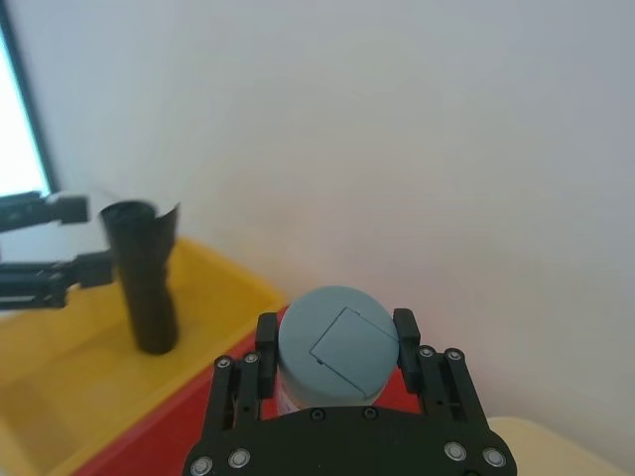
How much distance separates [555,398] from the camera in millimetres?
305

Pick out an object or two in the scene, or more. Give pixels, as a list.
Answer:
- bag [143,282]

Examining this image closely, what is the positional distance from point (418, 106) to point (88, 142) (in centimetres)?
47.5

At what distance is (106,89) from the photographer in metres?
0.473

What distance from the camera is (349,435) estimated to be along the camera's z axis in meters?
0.104

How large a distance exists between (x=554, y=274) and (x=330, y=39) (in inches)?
9.34

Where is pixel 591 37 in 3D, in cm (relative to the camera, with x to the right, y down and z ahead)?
(15.1, -11.2, 21.4)

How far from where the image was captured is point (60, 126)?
22.32 inches

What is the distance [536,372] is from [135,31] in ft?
1.640

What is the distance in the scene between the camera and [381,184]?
1.046 ft

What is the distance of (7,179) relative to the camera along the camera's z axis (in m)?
0.597

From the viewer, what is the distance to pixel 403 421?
0.352ft

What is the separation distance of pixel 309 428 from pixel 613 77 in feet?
0.802

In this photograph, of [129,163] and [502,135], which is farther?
[129,163]

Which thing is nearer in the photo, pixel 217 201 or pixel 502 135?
pixel 502 135

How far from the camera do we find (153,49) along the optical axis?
1.323ft

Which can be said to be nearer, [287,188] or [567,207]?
[567,207]

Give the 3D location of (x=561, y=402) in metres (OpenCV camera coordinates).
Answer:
(0.189, 0.129, 0.303)
